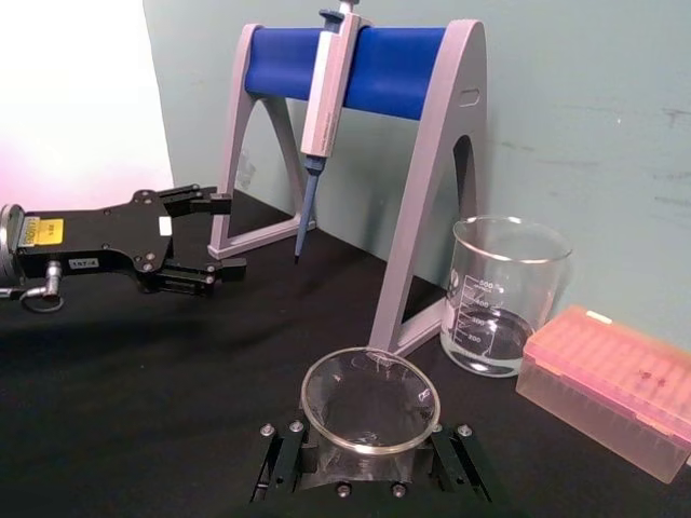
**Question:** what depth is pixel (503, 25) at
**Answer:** 364 mm

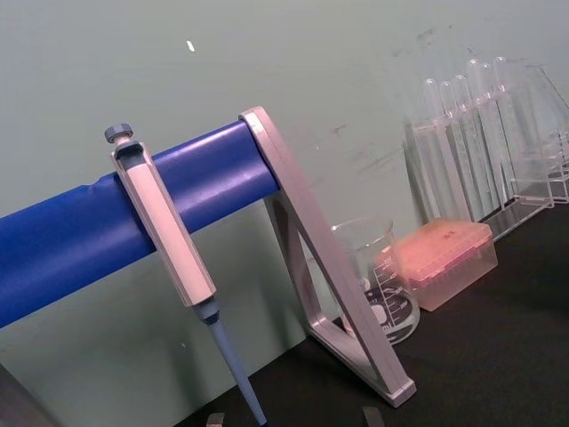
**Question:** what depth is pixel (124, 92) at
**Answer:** 392 mm

